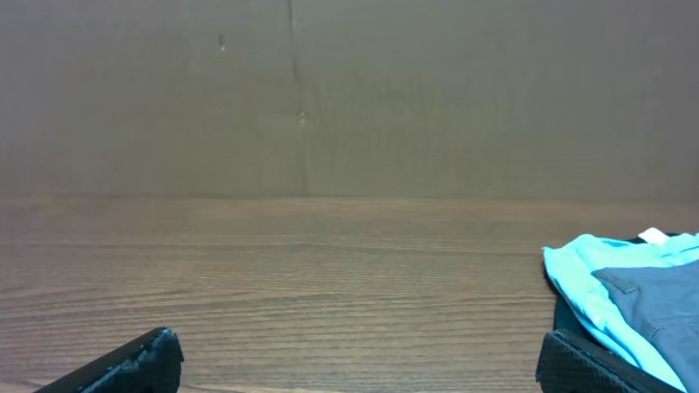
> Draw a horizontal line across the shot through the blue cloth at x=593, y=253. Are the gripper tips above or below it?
below
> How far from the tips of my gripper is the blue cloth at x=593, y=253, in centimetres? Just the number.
44.1
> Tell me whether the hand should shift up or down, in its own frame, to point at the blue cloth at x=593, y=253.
down
